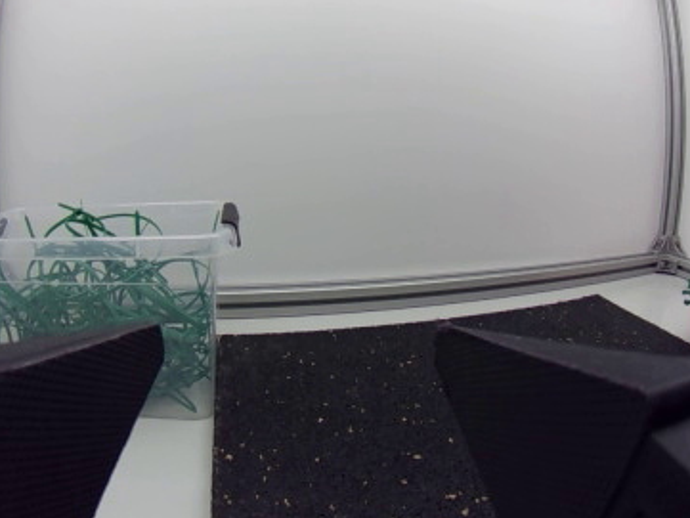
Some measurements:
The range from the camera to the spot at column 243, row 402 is 38cm.
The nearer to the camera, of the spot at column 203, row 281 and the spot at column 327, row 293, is the spot at column 203, row 281.
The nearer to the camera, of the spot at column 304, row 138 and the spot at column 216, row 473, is the spot at column 216, row 473.
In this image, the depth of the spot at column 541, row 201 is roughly 73cm.
